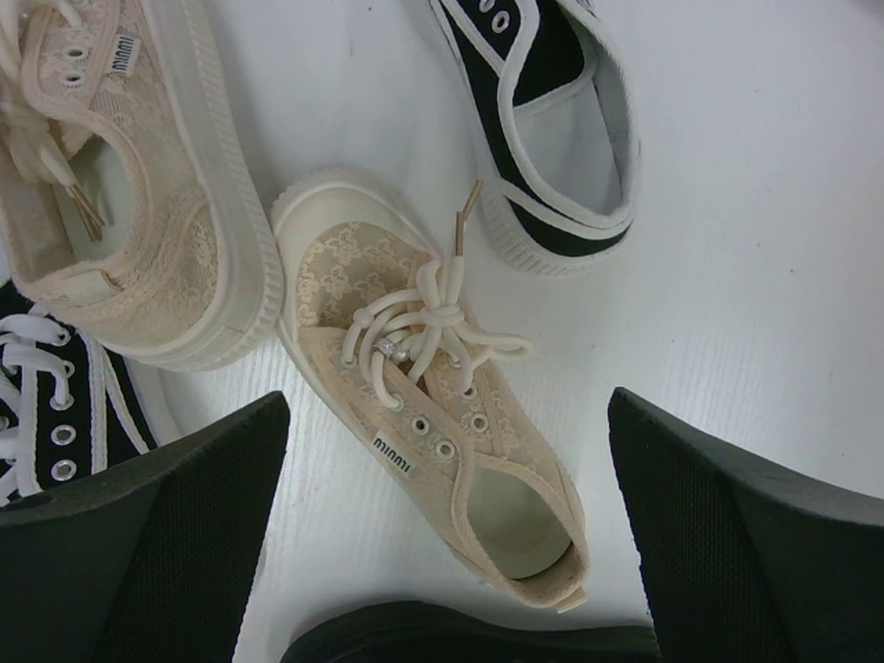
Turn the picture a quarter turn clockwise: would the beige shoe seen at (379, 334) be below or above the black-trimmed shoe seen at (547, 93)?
above
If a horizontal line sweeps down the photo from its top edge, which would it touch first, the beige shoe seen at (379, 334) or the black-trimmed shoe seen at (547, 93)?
the black-trimmed shoe
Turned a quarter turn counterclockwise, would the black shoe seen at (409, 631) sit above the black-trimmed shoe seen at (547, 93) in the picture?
no
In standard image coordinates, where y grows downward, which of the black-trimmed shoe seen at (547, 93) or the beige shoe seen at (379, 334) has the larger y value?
the beige shoe
